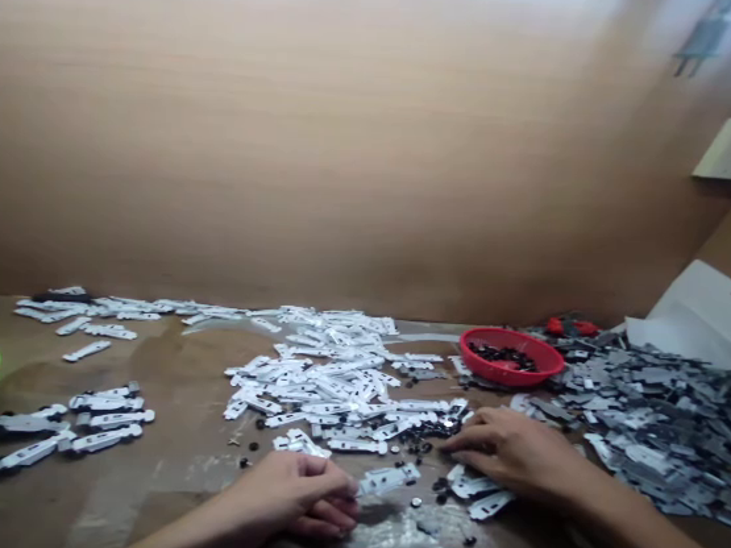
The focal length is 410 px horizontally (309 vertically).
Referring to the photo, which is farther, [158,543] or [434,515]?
[434,515]

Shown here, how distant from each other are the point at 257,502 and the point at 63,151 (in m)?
0.613

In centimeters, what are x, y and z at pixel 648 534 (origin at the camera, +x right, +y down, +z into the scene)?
(19.5, 23.7, 25.7)

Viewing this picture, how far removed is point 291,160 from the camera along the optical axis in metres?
0.605

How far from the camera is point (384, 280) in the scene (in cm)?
68.7

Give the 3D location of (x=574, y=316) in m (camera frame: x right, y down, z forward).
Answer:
(0.356, 0.101, 0.715)

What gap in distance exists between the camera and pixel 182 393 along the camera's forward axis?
17.85 inches

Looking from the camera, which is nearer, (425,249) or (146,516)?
(146,516)

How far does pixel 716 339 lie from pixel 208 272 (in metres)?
0.776

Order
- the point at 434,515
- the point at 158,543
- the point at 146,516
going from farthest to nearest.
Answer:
the point at 434,515 > the point at 146,516 > the point at 158,543

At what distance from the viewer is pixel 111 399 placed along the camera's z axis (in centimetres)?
41.7

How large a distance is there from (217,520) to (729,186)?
2.657 feet

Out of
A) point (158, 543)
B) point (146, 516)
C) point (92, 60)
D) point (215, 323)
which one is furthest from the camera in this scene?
point (215, 323)

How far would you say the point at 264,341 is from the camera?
0.594m

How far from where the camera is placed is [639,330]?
0.699m

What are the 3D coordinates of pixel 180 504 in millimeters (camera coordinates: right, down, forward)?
(-155, 255, 304)

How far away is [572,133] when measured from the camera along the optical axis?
593mm

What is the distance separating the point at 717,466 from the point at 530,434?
0.842ft

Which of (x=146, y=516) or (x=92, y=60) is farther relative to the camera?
(x=92, y=60)

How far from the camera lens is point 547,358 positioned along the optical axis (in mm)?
580

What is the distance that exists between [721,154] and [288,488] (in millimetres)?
721

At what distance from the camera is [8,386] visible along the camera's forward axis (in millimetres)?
435

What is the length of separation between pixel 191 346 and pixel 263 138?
0.384 meters
